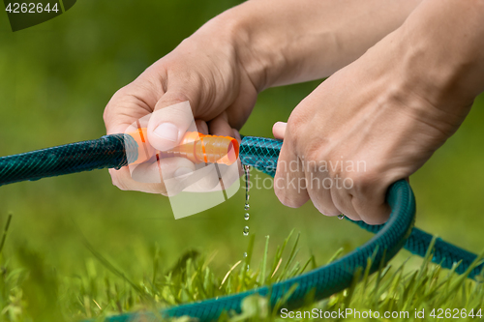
Side to side, the width of the orange hose connector is about 1.6 cm.
Looking through the camera, the orange hose connector is about 38.9 cm away.
